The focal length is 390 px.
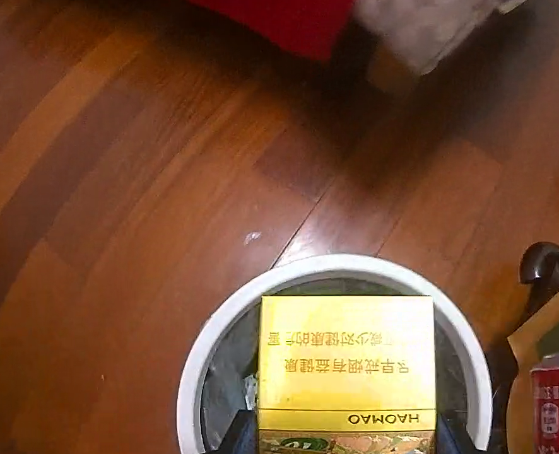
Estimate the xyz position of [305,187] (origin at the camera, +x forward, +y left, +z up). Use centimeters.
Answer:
(60.5, -4.0, 6.2)

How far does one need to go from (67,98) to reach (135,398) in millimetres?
571

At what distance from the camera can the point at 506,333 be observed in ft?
1.761

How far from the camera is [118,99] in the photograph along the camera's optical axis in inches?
25.89

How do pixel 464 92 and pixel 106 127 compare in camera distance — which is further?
pixel 464 92

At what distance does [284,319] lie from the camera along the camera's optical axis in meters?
0.111

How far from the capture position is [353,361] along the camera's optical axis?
0.337 ft

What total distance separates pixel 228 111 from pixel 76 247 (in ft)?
1.082

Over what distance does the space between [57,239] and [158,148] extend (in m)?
0.220

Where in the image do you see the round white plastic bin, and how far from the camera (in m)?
(190, 393), 0.242 m

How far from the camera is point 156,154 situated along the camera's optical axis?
2.026ft

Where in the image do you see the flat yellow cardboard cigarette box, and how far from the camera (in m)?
(346,368), 0.102 m

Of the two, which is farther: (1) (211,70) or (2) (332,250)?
(1) (211,70)

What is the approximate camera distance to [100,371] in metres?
0.496

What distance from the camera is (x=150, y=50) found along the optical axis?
2.301 ft

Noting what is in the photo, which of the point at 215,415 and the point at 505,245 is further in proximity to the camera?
the point at 505,245

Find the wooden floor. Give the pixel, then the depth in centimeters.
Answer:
[89,173], 60.4 centimeters

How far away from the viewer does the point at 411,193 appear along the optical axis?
0.612 metres

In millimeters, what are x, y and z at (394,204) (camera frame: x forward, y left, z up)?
(603, -182, 39)

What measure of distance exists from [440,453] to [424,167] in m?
0.606
